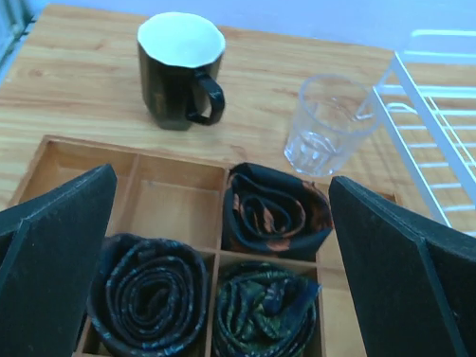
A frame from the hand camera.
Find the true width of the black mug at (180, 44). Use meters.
0.075 meters
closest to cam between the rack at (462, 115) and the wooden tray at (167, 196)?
the wooden tray
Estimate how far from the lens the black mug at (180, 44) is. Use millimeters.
392 millimeters
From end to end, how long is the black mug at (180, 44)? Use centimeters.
12.3 centimeters
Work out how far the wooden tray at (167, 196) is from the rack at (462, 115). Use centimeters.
43.1 centimeters
